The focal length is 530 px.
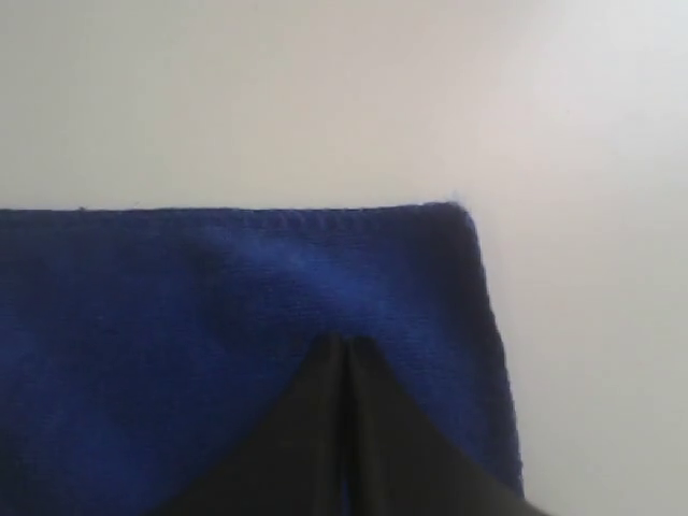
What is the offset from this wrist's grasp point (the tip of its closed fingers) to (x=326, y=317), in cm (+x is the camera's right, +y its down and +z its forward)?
(-0.3, -1.2, 0.6)

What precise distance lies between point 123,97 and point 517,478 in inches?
5.53

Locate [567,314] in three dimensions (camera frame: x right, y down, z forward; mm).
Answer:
(56, 20, 133)

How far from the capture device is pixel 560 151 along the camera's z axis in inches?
5.78

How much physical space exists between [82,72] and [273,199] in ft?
0.221

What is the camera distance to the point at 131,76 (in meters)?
0.152

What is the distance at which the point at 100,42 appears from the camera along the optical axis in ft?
0.507

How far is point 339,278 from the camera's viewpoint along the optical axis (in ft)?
0.425

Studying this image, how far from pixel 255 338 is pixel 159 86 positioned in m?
0.077

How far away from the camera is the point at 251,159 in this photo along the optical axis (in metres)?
0.144

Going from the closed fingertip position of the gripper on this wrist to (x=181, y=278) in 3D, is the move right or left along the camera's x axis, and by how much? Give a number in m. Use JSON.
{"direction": "left", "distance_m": 0.039}

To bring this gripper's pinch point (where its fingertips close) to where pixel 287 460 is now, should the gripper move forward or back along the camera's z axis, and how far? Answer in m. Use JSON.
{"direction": "back", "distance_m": 0.050}

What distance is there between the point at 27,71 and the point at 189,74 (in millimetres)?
46

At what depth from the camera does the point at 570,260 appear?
13.7 cm

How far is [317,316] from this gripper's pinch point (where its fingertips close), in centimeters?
1.5

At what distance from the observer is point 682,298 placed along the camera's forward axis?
0.443 feet

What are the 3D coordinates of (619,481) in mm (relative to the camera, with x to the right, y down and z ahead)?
(63, 56, 122)

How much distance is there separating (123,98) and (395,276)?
91 millimetres

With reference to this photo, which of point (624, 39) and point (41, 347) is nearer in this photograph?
point (41, 347)

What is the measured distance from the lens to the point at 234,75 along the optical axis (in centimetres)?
15.2

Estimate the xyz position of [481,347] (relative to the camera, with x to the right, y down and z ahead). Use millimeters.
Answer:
(33, 27, 128)

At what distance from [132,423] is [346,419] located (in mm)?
52

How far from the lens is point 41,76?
0.495ft

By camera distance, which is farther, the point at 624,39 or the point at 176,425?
the point at 624,39
